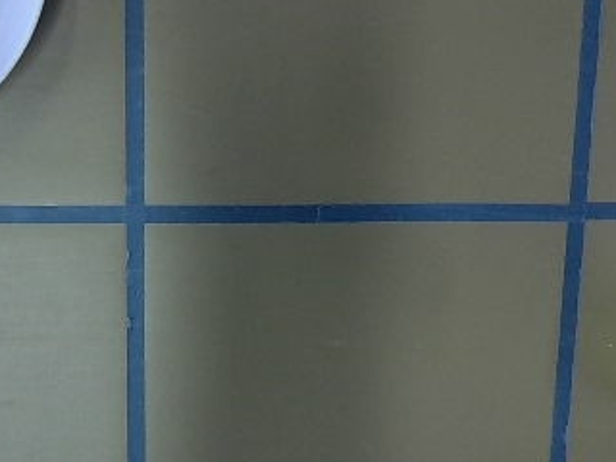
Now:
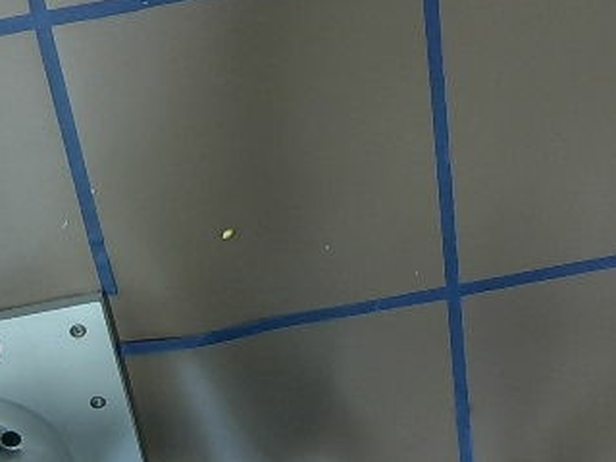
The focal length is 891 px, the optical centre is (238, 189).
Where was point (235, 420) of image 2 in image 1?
out of view
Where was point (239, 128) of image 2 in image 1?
out of view
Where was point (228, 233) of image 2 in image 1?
out of view
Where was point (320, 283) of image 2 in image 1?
out of view
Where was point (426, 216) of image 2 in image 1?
out of view
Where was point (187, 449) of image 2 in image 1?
out of view
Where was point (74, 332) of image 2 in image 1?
out of view
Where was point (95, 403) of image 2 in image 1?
out of view
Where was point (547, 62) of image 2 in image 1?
out of view
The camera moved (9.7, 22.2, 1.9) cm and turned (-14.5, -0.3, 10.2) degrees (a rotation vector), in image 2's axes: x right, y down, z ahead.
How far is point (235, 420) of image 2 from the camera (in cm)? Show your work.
Same point in image 1: out of view, so can't triangulate
Depth by eye ≈ 67.1 cm
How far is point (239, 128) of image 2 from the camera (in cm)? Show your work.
Same point in image 1: out of view, so can't triangulate
Depth by eye ≈ 58.0 cm
